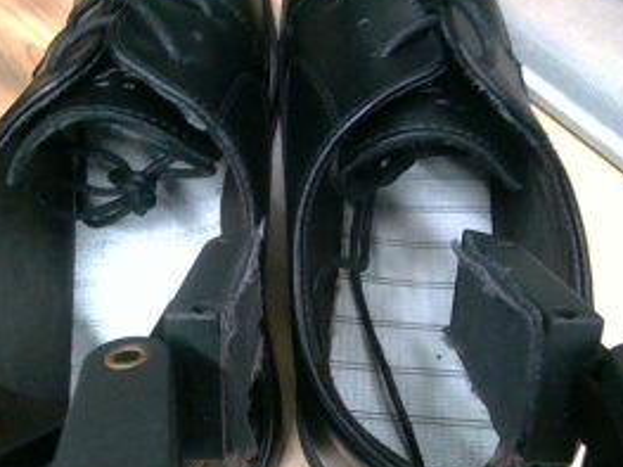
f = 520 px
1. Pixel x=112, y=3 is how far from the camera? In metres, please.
0.15 m.
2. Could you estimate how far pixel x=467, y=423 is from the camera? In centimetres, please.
17 cm.
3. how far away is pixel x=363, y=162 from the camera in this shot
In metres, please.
0.13 m.
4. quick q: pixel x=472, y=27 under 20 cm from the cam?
Yep.
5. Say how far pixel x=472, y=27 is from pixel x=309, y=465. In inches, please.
6 in.
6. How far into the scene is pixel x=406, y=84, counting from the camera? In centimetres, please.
13 cm.
